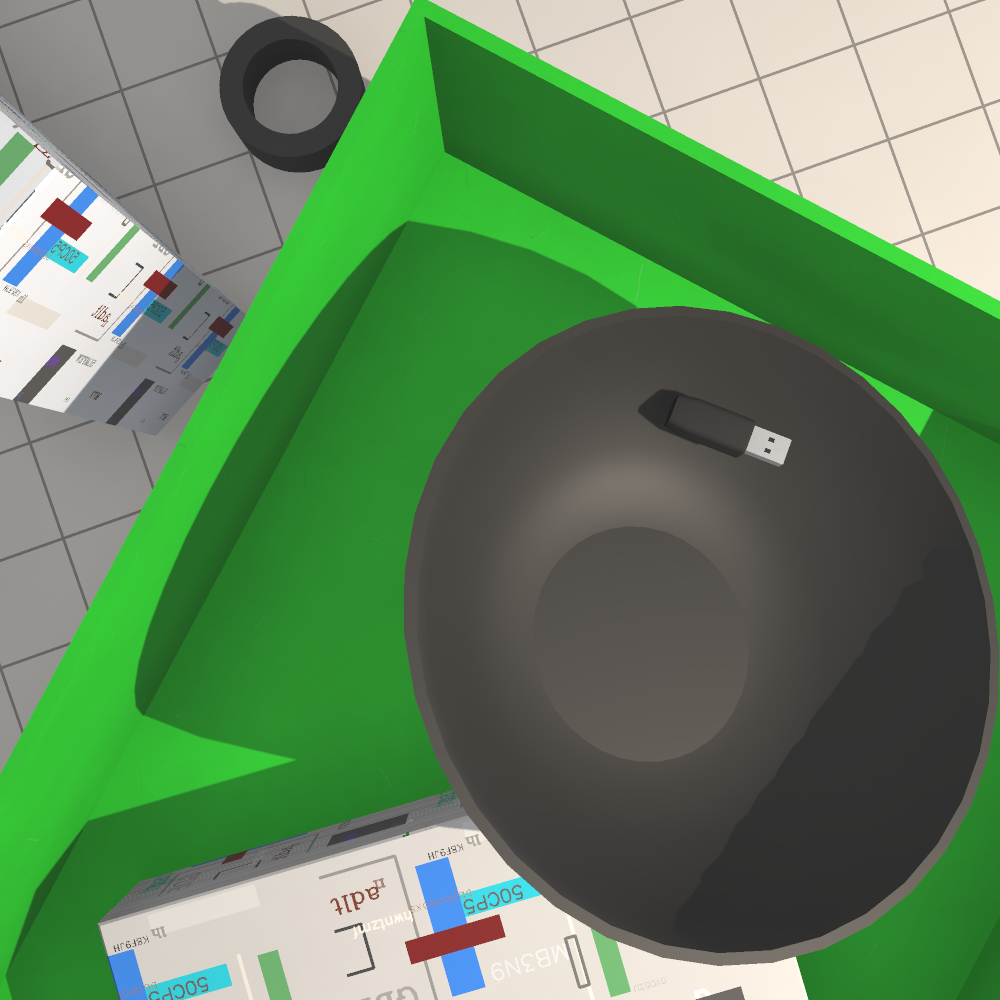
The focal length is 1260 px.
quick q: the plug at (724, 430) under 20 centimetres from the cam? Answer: no
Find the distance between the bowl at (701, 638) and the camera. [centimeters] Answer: 38.9
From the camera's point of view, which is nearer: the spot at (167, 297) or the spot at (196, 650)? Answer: spot at (167, 297)
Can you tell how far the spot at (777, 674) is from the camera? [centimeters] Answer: 39.2
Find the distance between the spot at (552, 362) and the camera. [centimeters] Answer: 34.6
